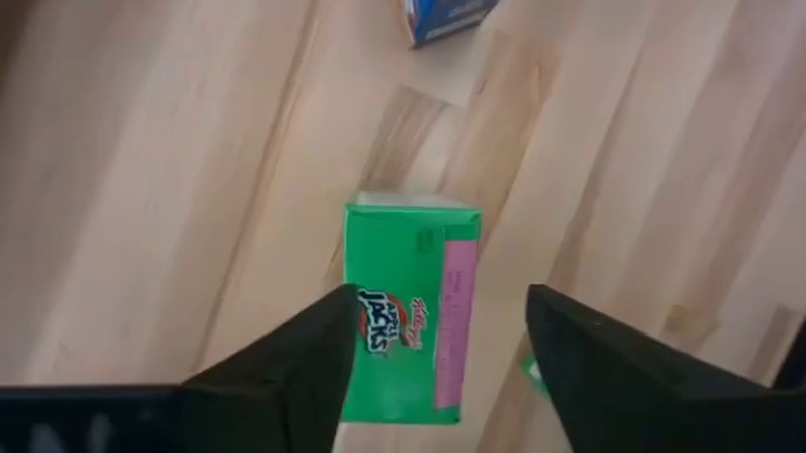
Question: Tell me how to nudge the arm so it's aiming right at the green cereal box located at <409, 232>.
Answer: left 0.9 cm / up 1.1 cm

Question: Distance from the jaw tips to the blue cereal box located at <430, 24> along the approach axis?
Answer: ~12.3 cm

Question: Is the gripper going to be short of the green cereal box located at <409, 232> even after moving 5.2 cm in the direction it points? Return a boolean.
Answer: false

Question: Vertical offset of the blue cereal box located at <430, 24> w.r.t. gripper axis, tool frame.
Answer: up 8.2 cm

